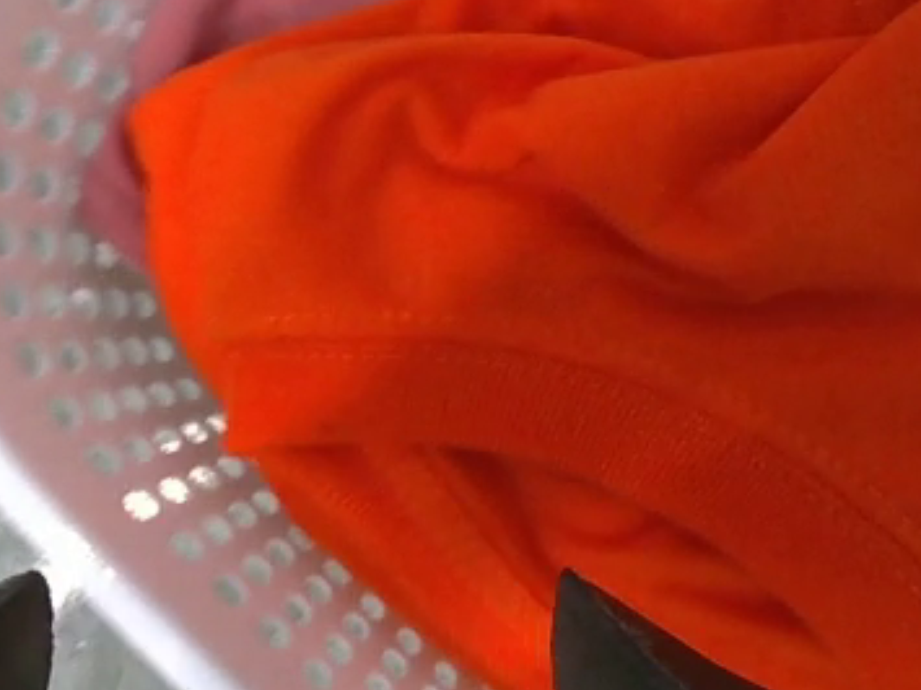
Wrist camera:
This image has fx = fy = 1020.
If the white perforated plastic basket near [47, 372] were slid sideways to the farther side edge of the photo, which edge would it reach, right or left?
Right
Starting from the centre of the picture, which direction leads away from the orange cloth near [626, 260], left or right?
Left
